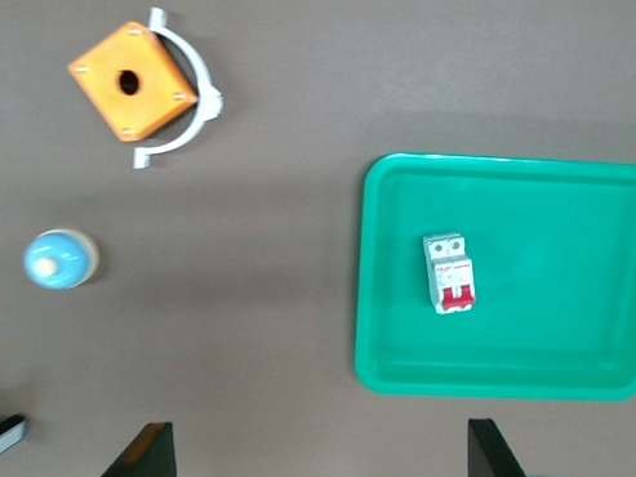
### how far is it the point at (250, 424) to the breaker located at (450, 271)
30.7 cm.

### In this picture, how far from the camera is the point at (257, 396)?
58.5 cm.

